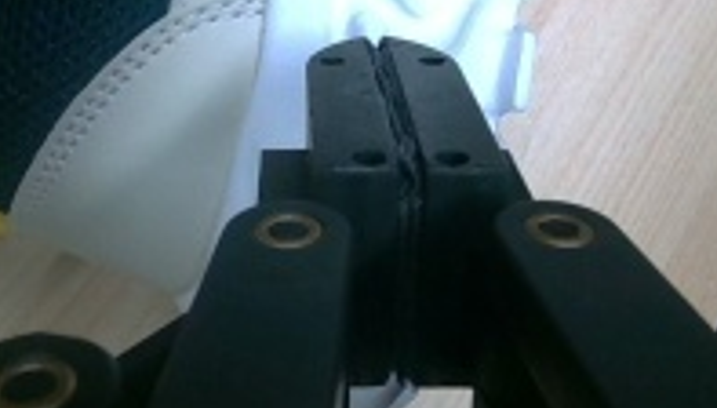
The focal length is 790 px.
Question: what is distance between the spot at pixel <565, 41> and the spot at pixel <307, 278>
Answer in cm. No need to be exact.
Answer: 15 centimeters

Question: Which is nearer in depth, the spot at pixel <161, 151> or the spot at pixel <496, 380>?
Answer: The spot at pixel <496, 380>

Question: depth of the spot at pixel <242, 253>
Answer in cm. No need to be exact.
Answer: 7 centimeters

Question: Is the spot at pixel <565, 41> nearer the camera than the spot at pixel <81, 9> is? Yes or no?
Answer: No

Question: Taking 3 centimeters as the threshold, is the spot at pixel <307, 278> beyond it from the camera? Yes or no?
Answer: Yes

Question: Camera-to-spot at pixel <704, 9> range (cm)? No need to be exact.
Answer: 21 centimeters

